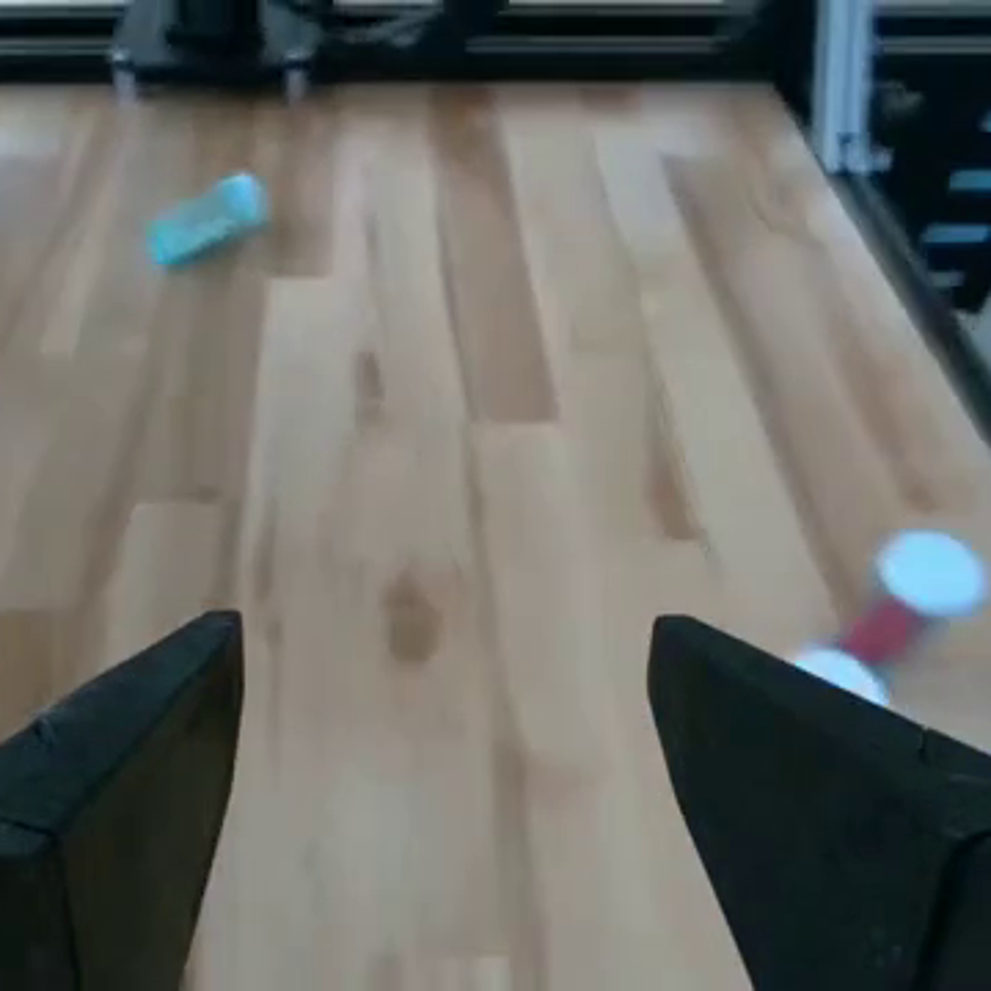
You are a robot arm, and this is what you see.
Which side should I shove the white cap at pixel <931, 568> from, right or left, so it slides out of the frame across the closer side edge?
left
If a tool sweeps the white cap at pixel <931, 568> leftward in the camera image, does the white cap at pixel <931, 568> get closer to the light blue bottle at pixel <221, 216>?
yes
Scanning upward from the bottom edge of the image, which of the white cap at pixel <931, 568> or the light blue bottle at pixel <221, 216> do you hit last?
the light blue bottle
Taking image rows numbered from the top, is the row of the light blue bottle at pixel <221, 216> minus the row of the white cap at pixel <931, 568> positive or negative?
negative
